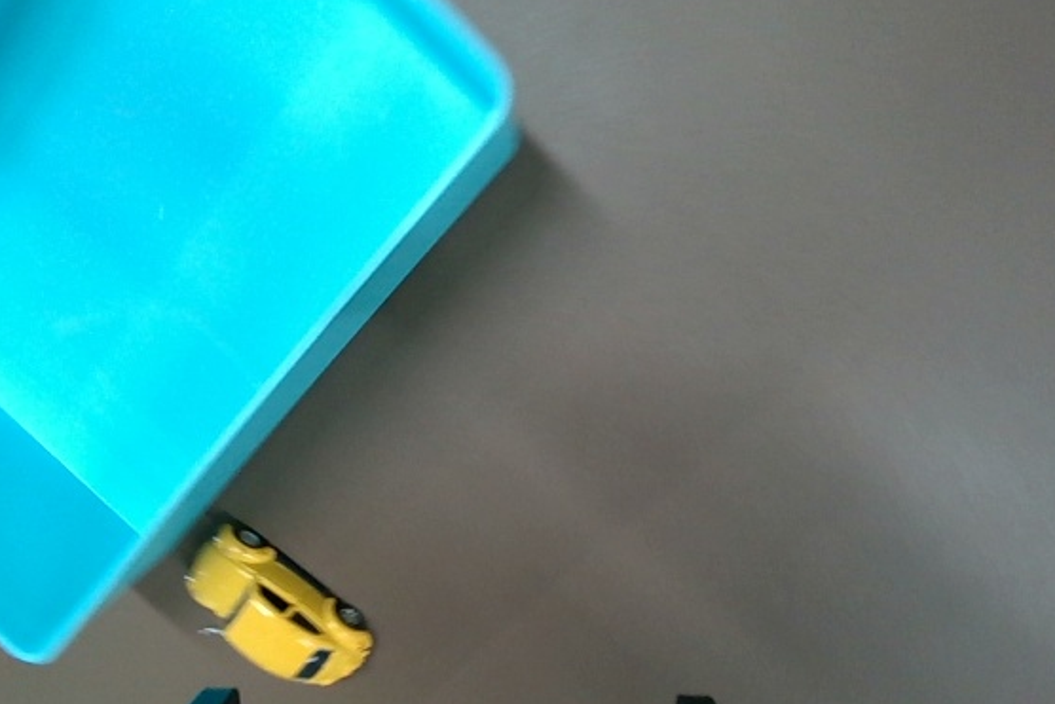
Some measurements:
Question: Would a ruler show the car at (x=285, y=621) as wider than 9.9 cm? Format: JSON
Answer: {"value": false}

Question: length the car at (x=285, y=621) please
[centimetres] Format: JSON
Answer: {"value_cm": 10.7}

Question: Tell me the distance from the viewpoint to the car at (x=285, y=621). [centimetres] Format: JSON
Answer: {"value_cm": 38.3}

